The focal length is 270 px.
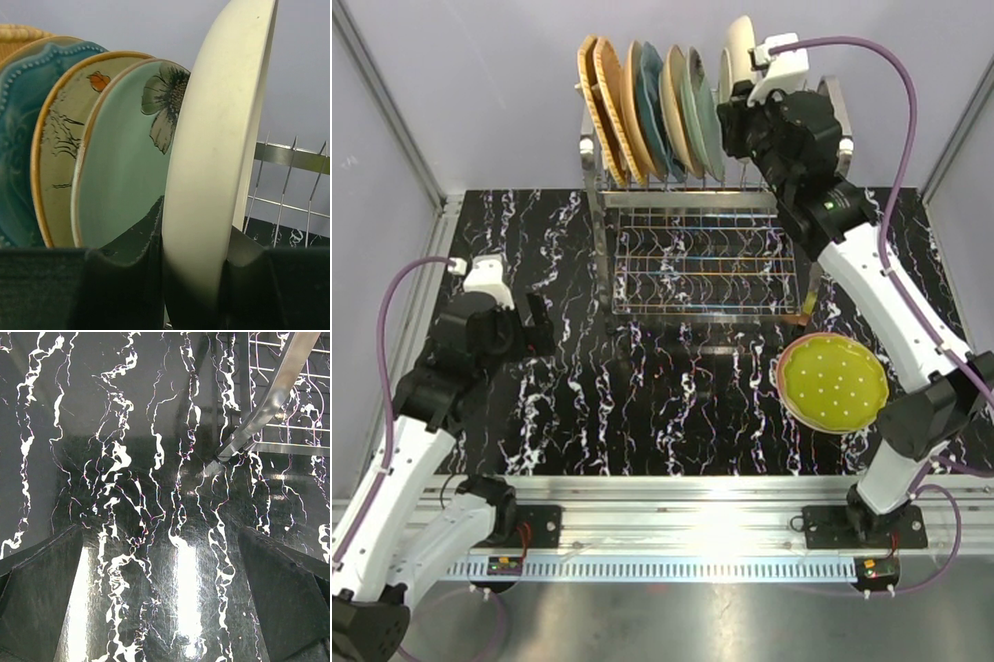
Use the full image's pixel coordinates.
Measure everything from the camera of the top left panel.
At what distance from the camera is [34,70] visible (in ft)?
0.57

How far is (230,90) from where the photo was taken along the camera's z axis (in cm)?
7.4

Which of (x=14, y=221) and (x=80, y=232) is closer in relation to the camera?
(x=80, y=232)

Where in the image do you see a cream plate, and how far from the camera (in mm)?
(219, 158), 72 mm

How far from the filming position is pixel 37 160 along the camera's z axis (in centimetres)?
14.1

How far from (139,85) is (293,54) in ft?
0.90

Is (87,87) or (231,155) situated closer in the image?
(231,155)

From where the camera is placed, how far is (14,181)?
165mm

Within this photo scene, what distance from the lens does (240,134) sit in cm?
7.0

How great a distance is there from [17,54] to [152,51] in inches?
11.49

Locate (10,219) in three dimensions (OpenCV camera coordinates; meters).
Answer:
(-0.089, 0.032, 0.162)

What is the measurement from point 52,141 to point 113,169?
36 mm

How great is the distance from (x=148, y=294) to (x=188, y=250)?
1.6cm

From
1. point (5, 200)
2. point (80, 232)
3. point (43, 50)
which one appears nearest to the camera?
point (80, 232)

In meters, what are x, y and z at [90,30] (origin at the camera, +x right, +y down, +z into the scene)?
(-0.122, -0.224, 0.457)

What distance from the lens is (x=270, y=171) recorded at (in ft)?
1.70

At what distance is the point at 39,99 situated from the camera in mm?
175

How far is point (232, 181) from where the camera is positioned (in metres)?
0.07
